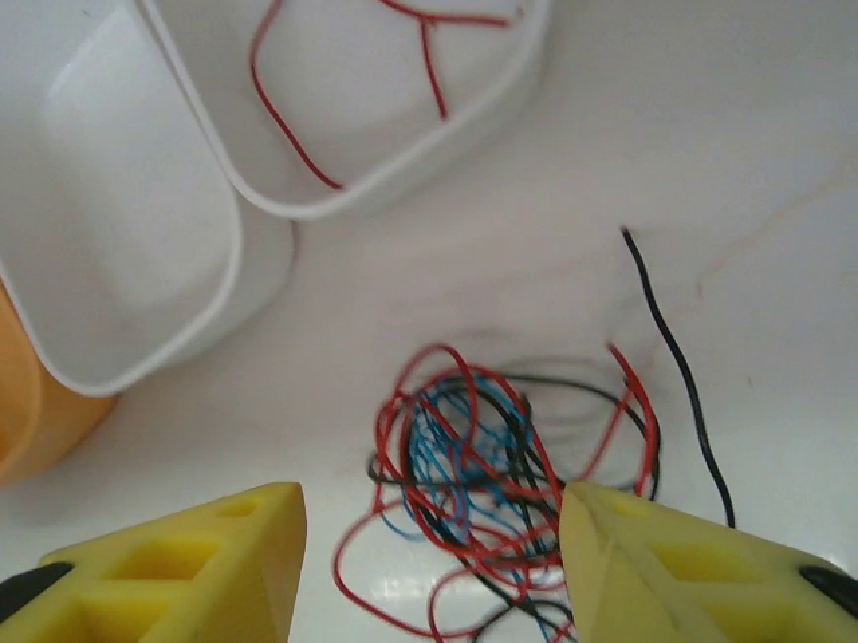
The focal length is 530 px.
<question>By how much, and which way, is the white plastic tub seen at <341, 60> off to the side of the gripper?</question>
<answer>5.1 centimetres left</answer>
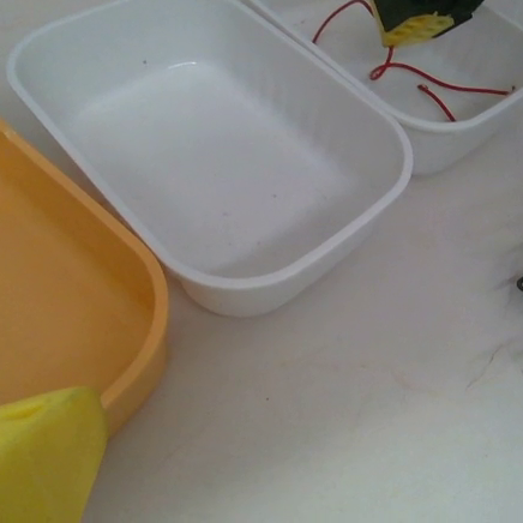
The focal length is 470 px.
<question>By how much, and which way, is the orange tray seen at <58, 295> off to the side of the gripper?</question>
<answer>15.8 centimetres left</answer>
